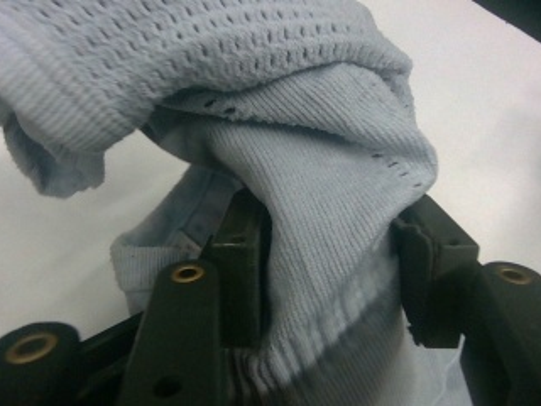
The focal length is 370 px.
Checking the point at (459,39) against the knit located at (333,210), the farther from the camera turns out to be the point at (459,39).
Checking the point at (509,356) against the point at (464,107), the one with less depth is the point at (509,356).
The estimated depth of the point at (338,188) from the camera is 8.6 centimetres.
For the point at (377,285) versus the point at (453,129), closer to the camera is the point at (377,285).
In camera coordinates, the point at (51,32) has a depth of 7.2 centimetres.
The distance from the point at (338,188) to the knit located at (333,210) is 0.6 centimetres.
